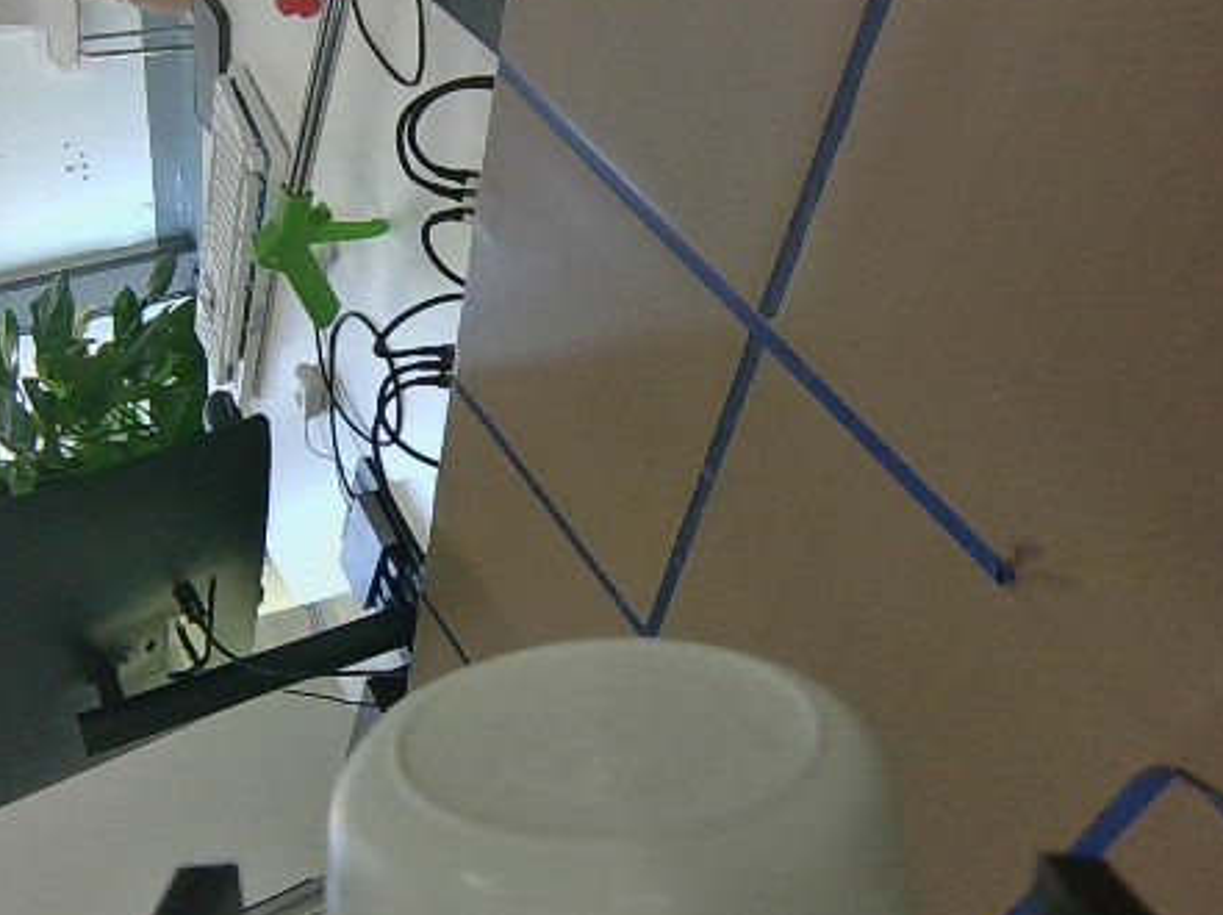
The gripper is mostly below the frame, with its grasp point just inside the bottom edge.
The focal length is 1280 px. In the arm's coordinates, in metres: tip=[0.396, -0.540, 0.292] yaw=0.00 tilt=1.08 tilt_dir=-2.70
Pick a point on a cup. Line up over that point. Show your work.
Cup: at (625, 872)
Spot straight below the gripper: (628, 898)
Offset right in the picture ≈ 0.021 m
Offset up in the picture ≈ 0.034 m
Picture right, in the arm's axes = (cos(yaw), sin(yaw)) = (cos(0.00), sin(0.00)) = (1.000, 0.000)
Picture up, in the arm's axes = (-sin(yaw), cos(yaw)) = (0.000, 1.000)
Move = offset right × picture right + offset up × picture up = 0.021 × (1.000, 0.000) + 0.034 × (0.000, 1.000) = (0.021, 0.034) m
Goal = tip + move = (0.396, -0.540) + (0.021, 0.034) = (0.417, -0.506) m
Length of the move = √(0.021² + 0.034²) = 0.040 m
Lined up before the move (within 0.02 m)? 0.040 ≥ 0.02, so no
